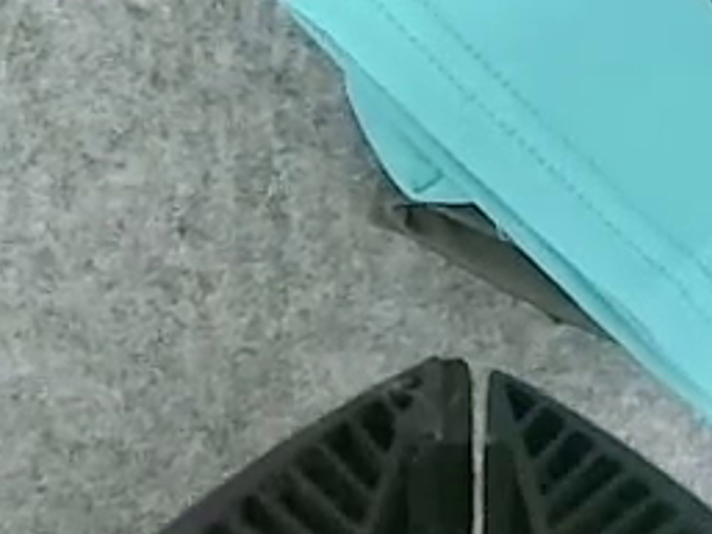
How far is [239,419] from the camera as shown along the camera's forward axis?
0.29 meters

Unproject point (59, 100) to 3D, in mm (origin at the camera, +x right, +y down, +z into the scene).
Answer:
(-61, -35, 272)

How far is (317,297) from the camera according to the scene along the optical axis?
28.3 cm

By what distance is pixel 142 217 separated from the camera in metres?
0.28

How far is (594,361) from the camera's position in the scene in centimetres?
28.9

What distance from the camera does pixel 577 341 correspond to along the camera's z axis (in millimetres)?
288

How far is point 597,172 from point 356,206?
0.218 feet

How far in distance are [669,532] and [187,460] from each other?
192mm

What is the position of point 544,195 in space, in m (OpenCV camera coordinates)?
(0.035, -0.013, 0.229)

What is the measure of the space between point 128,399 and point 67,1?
0.09 metres

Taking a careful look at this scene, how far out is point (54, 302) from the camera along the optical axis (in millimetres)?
279

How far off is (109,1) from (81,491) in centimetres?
10.5

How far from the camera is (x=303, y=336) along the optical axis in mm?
284

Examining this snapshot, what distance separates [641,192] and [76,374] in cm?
12.8

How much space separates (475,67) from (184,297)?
8.8 cm

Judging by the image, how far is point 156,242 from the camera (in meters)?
0.28

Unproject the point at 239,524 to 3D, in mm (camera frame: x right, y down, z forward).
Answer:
(-10, 22, 111)

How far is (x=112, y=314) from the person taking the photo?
0.28 meters
